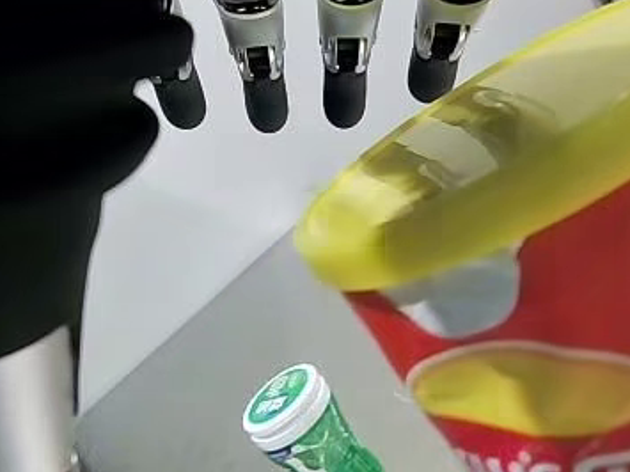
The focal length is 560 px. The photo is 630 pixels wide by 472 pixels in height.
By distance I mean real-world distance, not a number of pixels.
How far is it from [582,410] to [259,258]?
948mm

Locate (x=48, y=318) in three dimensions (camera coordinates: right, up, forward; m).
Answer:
(-0.032, -0.010, 0.067)

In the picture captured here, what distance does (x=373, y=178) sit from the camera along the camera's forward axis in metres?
0.123

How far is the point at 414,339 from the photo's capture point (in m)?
0.115

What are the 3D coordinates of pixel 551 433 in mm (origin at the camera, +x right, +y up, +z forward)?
(45, -38, 113)

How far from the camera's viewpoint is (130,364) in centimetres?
92.9

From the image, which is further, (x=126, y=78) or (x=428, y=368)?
(x=428, y=368)

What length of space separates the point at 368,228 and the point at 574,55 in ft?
0.183

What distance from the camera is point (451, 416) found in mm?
122

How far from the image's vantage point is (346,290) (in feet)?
0.375

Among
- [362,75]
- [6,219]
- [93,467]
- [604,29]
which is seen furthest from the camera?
[93,467]

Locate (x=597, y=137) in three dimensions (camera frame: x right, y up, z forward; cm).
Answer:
(4.5, 1.6, 9.1)

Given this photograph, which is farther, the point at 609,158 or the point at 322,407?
the point at 322,407

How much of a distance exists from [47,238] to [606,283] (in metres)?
0.088

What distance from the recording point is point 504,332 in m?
0.106

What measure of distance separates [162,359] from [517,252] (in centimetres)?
83.3

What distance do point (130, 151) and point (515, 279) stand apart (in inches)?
2.73

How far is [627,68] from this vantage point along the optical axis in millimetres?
97

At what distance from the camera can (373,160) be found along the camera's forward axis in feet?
0.437

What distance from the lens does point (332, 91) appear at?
7.00 inches

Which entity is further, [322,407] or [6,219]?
[322,407]

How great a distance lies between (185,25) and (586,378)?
93 millimetres

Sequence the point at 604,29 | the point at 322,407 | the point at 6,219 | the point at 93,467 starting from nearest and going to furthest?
the point at 6,219 < the point at 604,29 < the point at 322,407 < the point at 93,467
